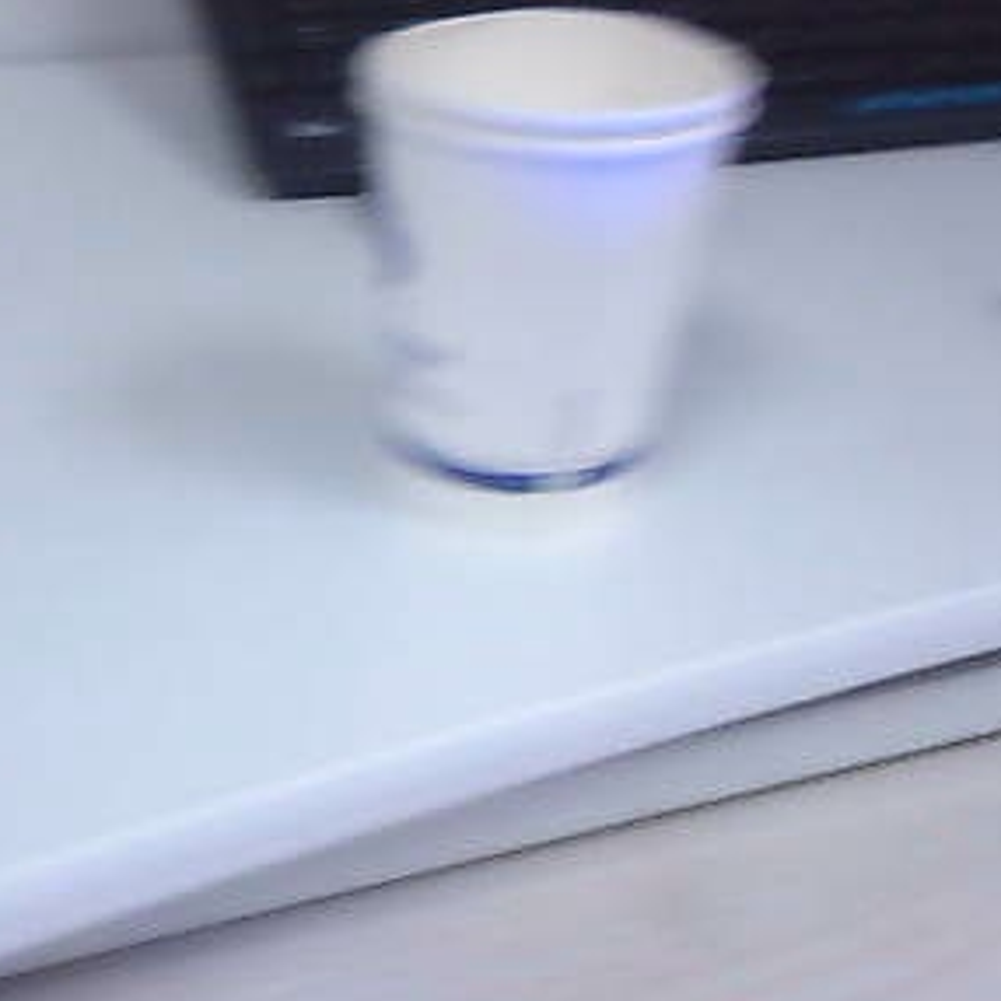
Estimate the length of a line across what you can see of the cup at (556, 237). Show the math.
Physical size ~ 9.5 cm
Opposite edges: (556, 12), (556, 488)
Size in the image = 488 - 12 = 476 px
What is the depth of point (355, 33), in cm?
54.0
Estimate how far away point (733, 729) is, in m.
0.330
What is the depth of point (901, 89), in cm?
56.0
